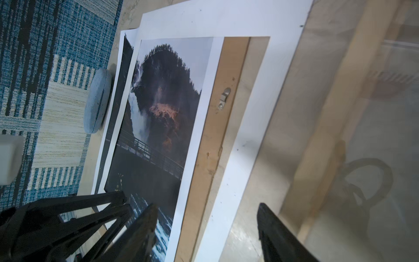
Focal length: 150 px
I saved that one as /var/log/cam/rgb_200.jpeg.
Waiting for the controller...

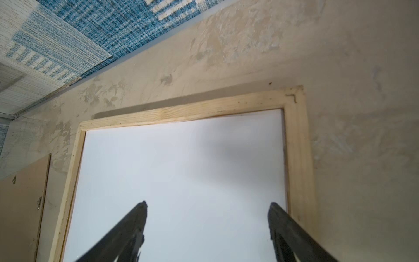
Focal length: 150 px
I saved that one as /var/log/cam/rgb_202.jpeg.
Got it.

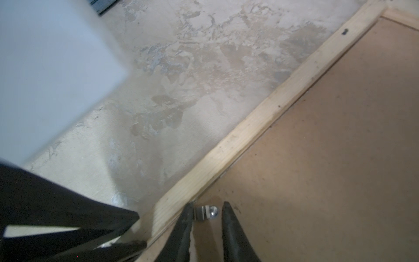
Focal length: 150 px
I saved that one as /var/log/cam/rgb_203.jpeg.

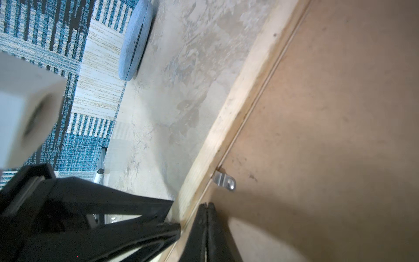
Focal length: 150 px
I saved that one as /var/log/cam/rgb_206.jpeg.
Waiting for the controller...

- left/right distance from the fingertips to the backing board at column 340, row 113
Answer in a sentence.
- Measured left/right from the fingertips, the backing board at column 340, row 113 sits 5.6 cm right.
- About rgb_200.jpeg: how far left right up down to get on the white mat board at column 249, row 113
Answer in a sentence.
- Lining the jaws up with the white mat board at column 249, row 113 requires a translation of 4.3 cm right and 3.6 cm up.
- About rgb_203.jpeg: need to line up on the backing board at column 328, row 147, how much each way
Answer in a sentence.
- In the plane at right angles to the fingers, the tool must move to align with the backing board at column 328, row 147 by 8.5 cm right and 3.1 cm up.
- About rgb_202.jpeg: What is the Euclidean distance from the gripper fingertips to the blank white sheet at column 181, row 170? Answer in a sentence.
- The blank white sheet at column 181, row 170 is located 7.9 cm from the end effector's fingertips.
